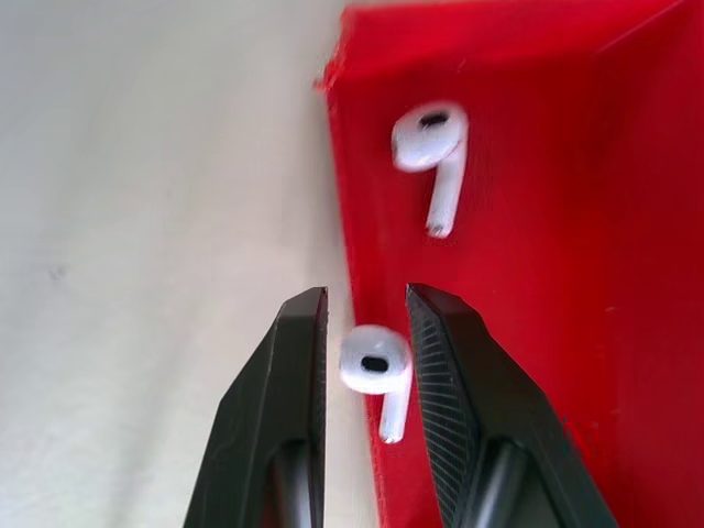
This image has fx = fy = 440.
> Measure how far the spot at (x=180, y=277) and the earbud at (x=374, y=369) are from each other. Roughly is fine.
About 65mm.
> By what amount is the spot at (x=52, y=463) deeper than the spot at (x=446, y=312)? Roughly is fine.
That's about 52mm.
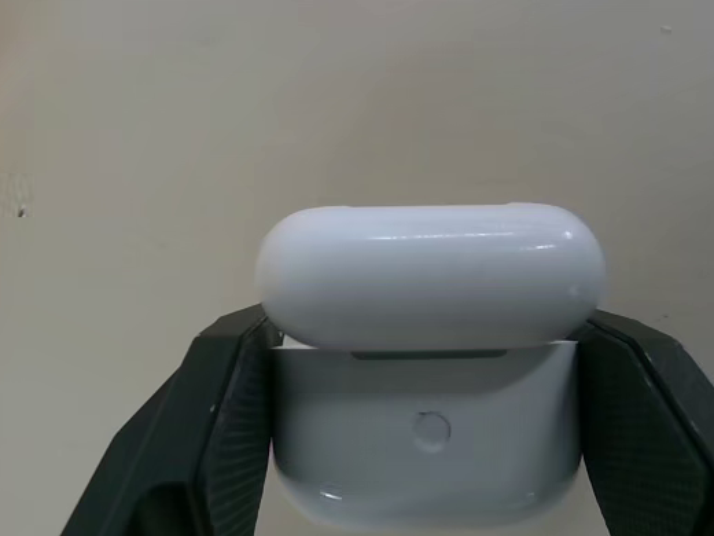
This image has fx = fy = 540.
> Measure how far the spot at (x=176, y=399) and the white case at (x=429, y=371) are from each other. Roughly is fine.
About 36mm.
